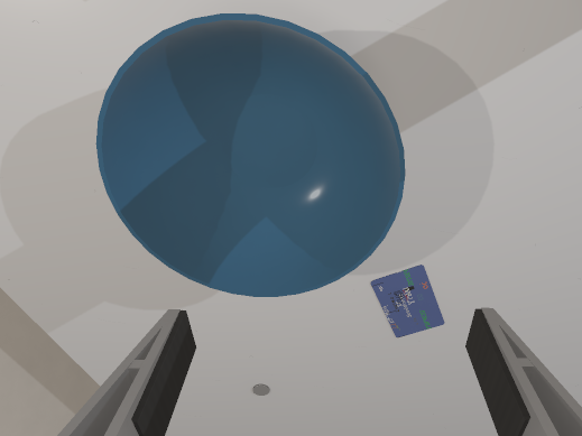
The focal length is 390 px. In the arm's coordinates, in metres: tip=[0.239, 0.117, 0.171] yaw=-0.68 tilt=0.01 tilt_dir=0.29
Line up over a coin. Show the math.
Coin: pixel (260, 389)
Spot straight below the gripper: (327, 101)
Error right in the image ~ -0.082 m
Error up in the image ~ -0.339 m
Image right, in the arm's axes = (cos(yaw), sin(yaw)) = (cos(-0.68), sin(-0.68)) = (0.778, -0.629)
Image up, in the arm's axes = (-sin(yaw), cos(yaw)) = (0.629, 0.778)
Move = error right * image right + error up * image up = -0.082 * (0.778, -0.629) + (-0.339) * (0.629, 0.778) = (-0.277, -0.212) m
New position = tip + move = (0.239, 0.117) + (-0.277, -0.212) = (-0.038, -0.095) m
Distance to move = sqrt((-0.277)**2 + (-0.212)**2) = 0.349 m
Lined up before the move (within 0.02 m)? 0.349 >= 0.02, so no
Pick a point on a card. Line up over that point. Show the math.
Card: pixel (408, 300)
Spot straight below the gripper: (327, 101)
Error right in the image ~ 0.080 m
Error up in the image ~ -0.201 m
Image right, in the arm's axes = (cos(yaw), sin(yaw)) = (cos(-0.68), sin(-0.68)) = (0.778, -0.629)
Image up, in the arm's axes = (-sin(yaw), cos(yaw)) = (0.629, 0.778)
Move = error right * image right + error up * image up = 0.080 * (0.778, -0.629) + (-0.201) * (0.629, 0.778) = (-0.064, -0.207) m
New position = tip + move = (0.239, 0.117) + (-0.064, -0.207) = (0.175, -0.090) m
Distance to move = sqrt((-0.064)**2 + (-0.207)**2) = 0.217 m
Lined up before the move (within 0.02 m)? 0.217 >= 0.02, so no
